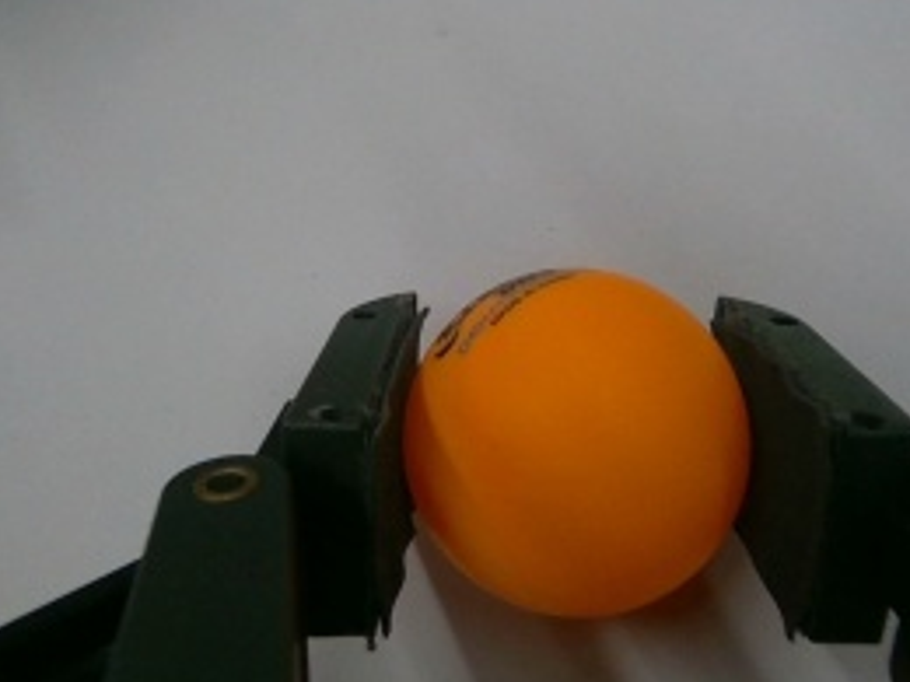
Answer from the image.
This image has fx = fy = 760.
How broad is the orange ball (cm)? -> 3.3 centimetres
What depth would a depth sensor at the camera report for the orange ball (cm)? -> 6.2 centimetres
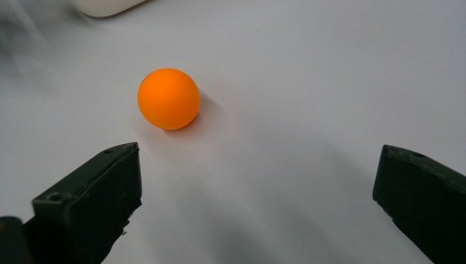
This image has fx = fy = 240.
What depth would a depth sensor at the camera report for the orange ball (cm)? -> 14.0 centimetres
